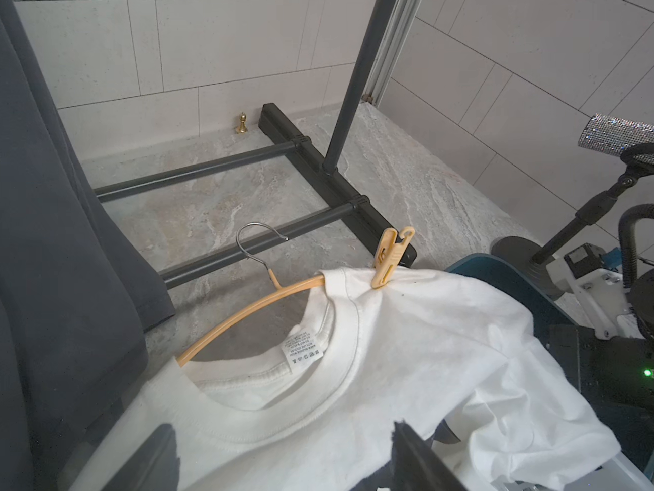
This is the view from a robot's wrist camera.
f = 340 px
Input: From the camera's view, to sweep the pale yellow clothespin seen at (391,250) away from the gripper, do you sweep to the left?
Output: No
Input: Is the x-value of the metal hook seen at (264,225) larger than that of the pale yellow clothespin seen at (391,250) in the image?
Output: No
